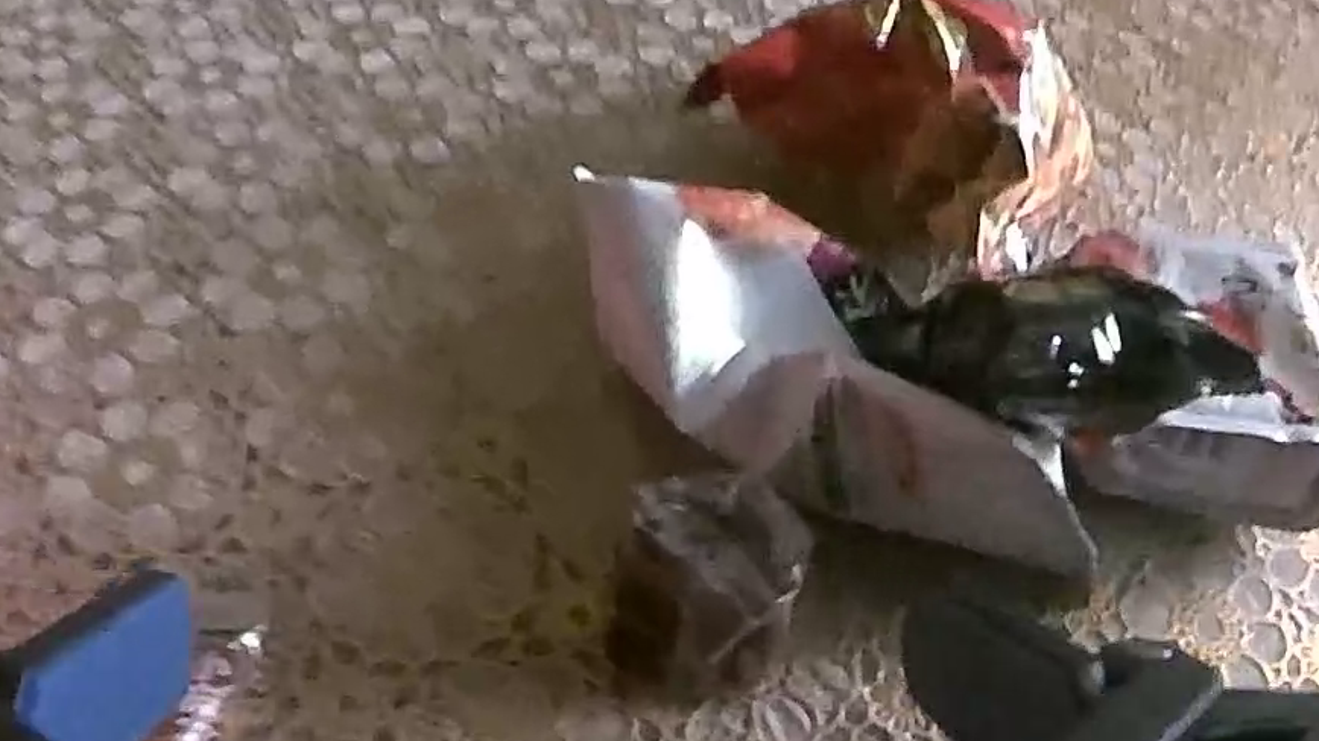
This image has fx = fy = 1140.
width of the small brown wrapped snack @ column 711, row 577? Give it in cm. ~3.1 centimetres
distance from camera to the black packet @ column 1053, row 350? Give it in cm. ~18.2 centimetres
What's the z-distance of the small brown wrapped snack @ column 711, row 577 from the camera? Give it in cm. ~18.5 centimetres
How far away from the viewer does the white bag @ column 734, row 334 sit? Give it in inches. ~9.0 inches
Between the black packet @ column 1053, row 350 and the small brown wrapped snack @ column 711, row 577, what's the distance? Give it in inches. ~2.8 inches
